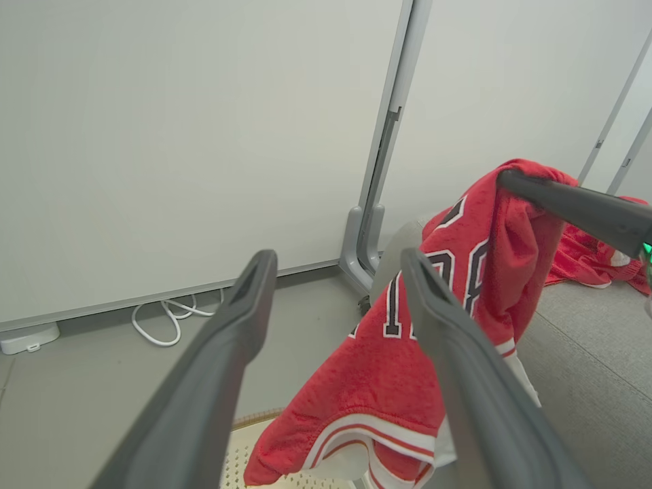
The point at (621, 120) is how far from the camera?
about 46.0 in
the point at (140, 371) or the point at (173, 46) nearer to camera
the point at (173, 46)
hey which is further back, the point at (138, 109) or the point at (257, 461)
the point at (138, 109)
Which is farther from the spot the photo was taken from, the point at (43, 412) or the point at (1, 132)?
the point at (43, 412)
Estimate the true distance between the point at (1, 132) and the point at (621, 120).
about 70.4 in
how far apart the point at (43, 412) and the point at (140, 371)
about 5.9 in
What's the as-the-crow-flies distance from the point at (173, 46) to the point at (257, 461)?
about 22.5 in
